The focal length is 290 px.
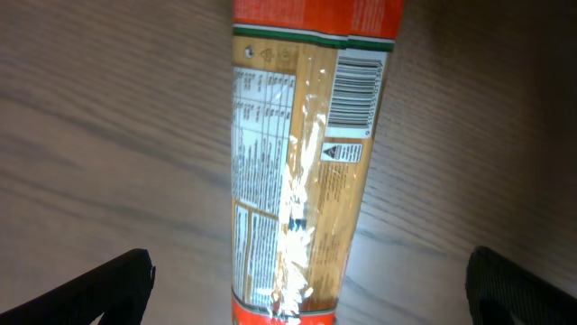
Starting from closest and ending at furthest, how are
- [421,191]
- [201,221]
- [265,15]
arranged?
[265,15]
[421,191]
[201,221]

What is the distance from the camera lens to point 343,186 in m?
0.170

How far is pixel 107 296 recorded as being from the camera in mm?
77

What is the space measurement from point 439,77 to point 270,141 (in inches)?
4.08

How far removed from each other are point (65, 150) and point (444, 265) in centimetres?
29.8

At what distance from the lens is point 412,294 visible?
0.761 feet

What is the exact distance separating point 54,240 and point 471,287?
1.041 feet

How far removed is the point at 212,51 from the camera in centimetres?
17.8

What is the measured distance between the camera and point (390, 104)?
17.7cm

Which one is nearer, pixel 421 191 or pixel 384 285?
pixel 421 191

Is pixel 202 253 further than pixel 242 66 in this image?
Yes

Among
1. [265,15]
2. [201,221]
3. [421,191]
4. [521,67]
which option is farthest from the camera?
[201,221]

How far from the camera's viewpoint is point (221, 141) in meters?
0.201

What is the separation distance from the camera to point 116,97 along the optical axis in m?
0.198

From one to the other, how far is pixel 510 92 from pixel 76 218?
329 millimetres

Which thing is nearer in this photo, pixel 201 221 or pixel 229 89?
pixel 229 89

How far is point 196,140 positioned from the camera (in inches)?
7.99

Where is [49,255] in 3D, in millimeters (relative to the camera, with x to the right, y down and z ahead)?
(-223, 86, 267)

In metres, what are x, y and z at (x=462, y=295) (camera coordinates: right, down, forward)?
(0.134, 0.104, 0.226)

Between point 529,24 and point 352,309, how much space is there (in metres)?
0.229

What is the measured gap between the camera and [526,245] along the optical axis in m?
0.202

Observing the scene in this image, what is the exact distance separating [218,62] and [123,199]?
5.35 inches

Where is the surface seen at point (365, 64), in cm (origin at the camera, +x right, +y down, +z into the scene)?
(3.6, -4.7, 14.0)
